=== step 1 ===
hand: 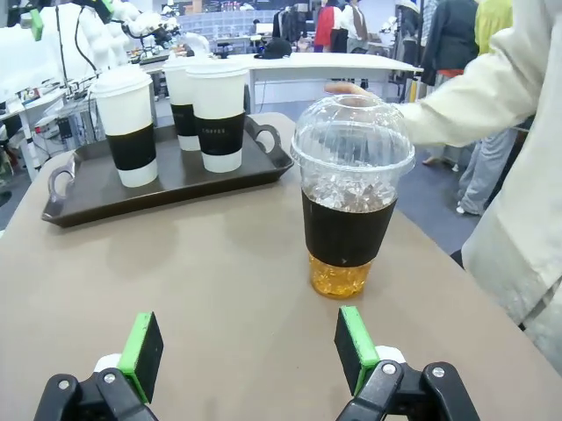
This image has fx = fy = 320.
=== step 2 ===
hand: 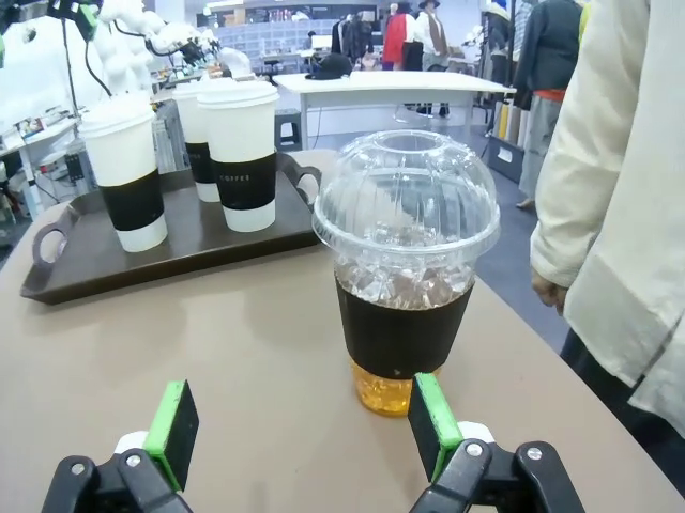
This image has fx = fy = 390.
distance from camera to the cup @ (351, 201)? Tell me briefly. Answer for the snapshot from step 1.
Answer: It's roughly 216 mm from the lens.
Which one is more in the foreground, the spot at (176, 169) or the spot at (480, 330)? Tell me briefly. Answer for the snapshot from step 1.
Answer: Going with the spot at (480, 330).
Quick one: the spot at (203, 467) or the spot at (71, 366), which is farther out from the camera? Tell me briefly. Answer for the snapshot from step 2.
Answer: The spot at (71, 366) is the farther one.
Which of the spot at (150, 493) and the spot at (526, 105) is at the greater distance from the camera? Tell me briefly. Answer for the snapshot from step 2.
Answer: It's the spot at (526, 105).
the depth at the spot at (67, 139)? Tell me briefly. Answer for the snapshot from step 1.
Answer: 1828 mm or so.
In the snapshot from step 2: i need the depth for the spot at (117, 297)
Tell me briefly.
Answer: The camera is 362 mm from the spot at (117, 297).
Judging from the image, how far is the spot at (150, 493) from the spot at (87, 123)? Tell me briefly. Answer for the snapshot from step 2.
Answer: Around 396 mm.
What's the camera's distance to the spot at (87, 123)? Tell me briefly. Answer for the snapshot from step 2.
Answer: Depth: 325 mm.
